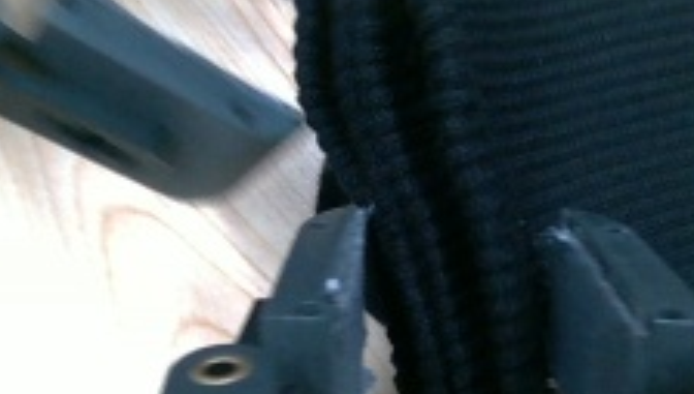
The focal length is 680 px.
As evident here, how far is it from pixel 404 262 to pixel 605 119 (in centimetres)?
4.0

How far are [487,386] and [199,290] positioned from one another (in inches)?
2.49

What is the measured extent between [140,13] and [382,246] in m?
0.104

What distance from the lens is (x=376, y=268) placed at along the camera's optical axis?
0.094 metres

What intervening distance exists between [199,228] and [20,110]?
0.048 meters

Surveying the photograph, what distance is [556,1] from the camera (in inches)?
4.04

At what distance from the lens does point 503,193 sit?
0.091 metres

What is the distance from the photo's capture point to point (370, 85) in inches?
3.66

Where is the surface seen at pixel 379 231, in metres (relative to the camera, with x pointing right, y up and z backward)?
(0.005, -0.005, -0.093)

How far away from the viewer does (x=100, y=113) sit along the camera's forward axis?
0.097 metres

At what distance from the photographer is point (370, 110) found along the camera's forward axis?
9.3cm

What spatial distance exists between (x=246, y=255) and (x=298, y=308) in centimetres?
6.9

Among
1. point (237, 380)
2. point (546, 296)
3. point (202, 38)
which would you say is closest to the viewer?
point (237, 380)

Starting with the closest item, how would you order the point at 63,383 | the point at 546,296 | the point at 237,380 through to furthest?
the point at 237,380 < the point at 546,296 < the point at 63,383

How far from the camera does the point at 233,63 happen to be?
0.522ft

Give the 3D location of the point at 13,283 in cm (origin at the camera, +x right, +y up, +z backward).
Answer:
(-6.3, -1.7, -13.3)

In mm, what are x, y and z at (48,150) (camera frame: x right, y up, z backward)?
(-62, 9, -148)

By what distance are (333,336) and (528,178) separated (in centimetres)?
4.5

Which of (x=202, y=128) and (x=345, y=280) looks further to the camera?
(x=202, y=128)

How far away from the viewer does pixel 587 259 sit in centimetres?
7.9

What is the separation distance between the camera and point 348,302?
0.075 metres

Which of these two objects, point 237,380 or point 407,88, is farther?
point 407,88
